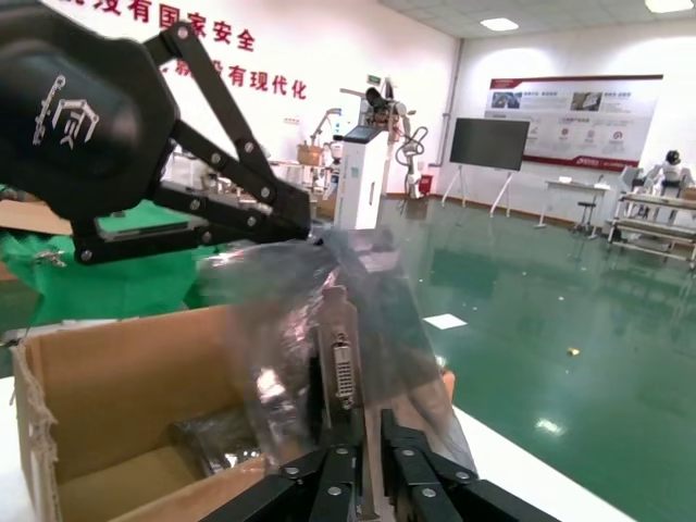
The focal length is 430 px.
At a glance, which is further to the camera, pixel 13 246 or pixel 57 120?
pixel 13 246

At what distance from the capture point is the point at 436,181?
7893mm

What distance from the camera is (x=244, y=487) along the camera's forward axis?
0.855 ft

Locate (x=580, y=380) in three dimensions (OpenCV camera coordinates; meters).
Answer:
(1.236, 0.626, 2.275)

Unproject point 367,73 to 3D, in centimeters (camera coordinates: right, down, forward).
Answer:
(29.1, -331.6, 739.8)

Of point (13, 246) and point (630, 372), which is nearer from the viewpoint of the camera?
point (13, 246)

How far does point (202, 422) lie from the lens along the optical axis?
487 millimetres

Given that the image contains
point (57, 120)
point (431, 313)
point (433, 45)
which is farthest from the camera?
point (433, 45)

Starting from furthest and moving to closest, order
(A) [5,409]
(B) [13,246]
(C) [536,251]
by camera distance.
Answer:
(C) [536,251] > (B) [13,246] > (A) [5,409]

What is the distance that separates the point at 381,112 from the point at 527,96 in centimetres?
483.8

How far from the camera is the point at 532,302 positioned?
3.34 meters

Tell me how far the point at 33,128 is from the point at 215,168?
69 millimetres

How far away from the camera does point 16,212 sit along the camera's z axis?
1.23 meters

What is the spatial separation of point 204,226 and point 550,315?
333.3 cm

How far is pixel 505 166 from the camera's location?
689.8 cm

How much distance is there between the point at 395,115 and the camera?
3177mm

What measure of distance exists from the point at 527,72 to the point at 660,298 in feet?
15.36

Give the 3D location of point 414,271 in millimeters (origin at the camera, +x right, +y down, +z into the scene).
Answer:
(574, 68, 3804)

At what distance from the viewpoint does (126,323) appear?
1.380ft

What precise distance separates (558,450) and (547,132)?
629.6 cm

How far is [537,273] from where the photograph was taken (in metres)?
4.19

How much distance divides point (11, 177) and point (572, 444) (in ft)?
6.74

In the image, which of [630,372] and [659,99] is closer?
[630,372]
